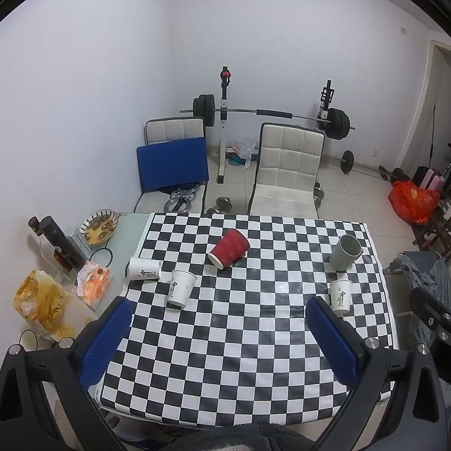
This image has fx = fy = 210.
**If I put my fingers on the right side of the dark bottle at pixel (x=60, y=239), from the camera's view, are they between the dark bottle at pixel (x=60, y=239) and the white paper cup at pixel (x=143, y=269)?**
yes

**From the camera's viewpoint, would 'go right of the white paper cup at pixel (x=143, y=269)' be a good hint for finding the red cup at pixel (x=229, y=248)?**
yes

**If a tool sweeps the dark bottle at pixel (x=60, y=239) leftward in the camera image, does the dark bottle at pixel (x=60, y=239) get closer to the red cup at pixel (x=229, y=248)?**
no

